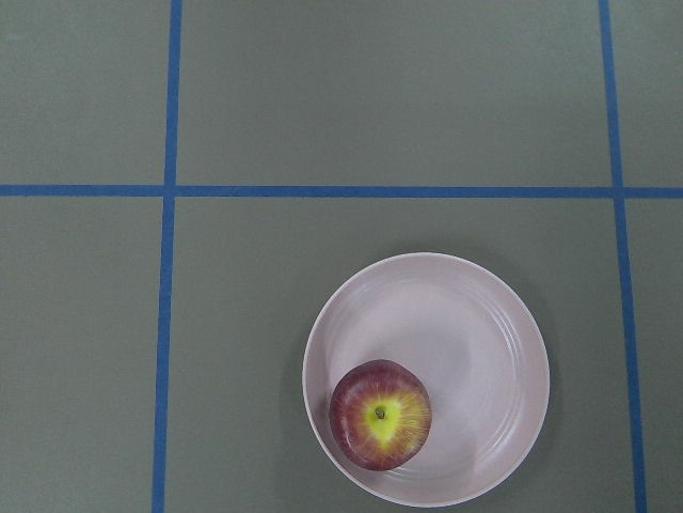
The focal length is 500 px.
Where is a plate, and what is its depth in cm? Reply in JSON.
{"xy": [432, 312], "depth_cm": 42.6}
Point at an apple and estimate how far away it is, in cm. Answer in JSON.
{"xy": [380, 408], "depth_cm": 35.3}
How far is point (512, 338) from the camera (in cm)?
41.8
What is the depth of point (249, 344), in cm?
42.3
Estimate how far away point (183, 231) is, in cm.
43.2
